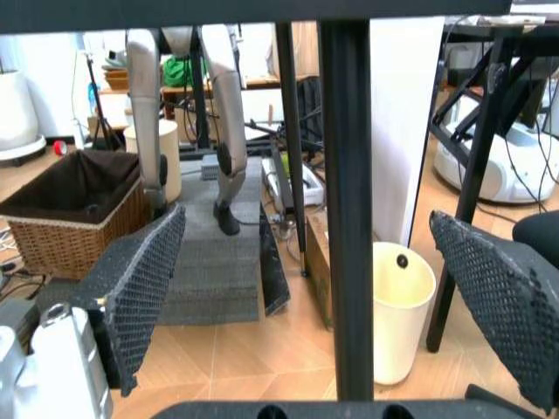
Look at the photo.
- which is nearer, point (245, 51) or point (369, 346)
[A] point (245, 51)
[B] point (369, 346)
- [B]
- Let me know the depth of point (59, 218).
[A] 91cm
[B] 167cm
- [A]
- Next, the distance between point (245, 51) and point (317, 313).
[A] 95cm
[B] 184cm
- [B]
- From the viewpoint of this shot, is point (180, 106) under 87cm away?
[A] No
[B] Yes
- [A]
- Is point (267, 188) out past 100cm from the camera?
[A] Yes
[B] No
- [A]
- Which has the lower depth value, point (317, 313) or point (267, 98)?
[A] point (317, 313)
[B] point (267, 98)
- [A]
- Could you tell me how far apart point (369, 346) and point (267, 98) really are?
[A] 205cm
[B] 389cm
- [A]
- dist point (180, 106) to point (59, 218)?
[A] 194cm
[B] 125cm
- [B]
